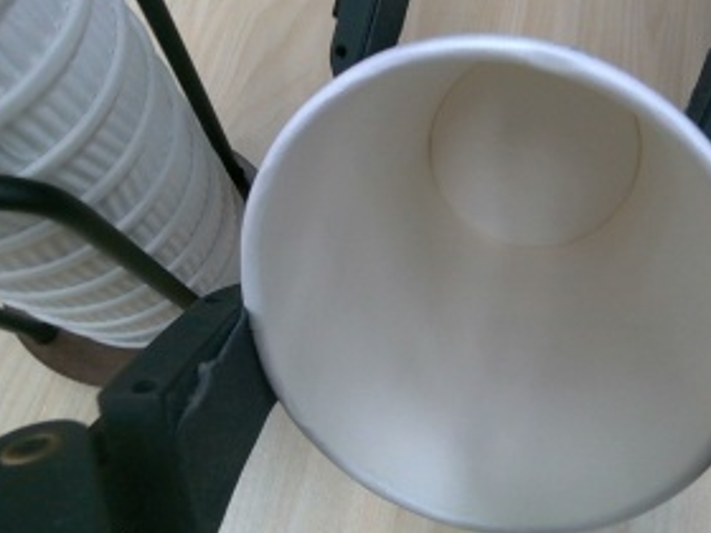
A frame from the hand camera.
Which sits further from the lens, the cup at <506, 277> or point <168, 455>? the cup at <506, 277>
Estimate the true distance between the cup at <506, 277> and point <219, 173>. A rough figure will do. Spell it out. one hundred five millimetres
Calculate the distance from point <46, 52> to point <123, 16>. A rough figure will do. Spell it out. twenty-nine millimetres
Tell me the distance from the camera to point <359, 244>. A rough figure will do. Spell it out. one hundred three millimetres
Point <168, 455> to point <636, 31>, how far? A rough figure will do. Spell it out. three hundred two millimetres
Taking point <123, 16> as the reference, how far behind it is point <219, 173> in depth? A rough figure will do. Spell it out. sixty-one millimetres
